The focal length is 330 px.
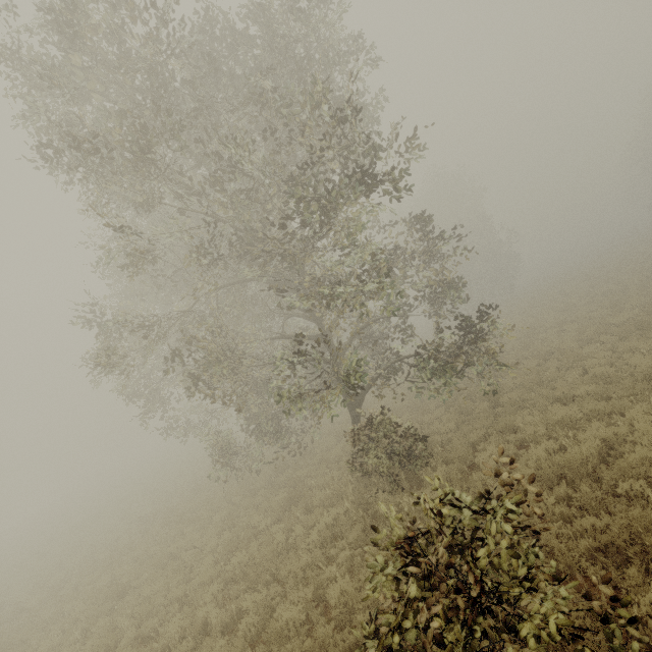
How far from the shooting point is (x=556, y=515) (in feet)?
21.2

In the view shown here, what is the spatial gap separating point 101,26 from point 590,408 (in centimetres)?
1548

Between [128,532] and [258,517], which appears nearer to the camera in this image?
[258,517]

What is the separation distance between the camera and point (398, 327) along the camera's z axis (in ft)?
52.6

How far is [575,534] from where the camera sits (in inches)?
237

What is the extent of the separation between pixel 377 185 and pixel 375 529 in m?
6.60

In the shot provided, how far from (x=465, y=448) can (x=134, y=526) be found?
17.9 metres

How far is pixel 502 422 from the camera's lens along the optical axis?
33.3 ft

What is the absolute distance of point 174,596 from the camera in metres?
9.57

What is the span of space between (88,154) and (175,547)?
13470mm

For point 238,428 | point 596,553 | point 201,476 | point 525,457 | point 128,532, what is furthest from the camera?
point 238,428

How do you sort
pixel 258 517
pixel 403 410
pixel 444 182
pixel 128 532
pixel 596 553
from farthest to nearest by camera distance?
pixel 444 182 → pixel 128 532 → pixel 403 410 → pixel 258 517 → pixel 596 553

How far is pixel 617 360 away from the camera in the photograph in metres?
11.4

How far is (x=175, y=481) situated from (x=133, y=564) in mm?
10794

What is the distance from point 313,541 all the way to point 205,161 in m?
11.9

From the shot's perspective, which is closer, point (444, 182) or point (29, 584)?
point (29, 584)

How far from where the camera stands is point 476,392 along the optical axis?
13961 mm

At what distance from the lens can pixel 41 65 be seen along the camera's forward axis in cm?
708

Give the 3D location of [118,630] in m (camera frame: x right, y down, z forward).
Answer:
(-5.98, 8.77, 9.40)

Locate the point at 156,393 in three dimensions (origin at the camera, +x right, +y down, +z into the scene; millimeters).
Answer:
(-9301, 3715, 17875)

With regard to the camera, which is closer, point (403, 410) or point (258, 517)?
point (258, 517)
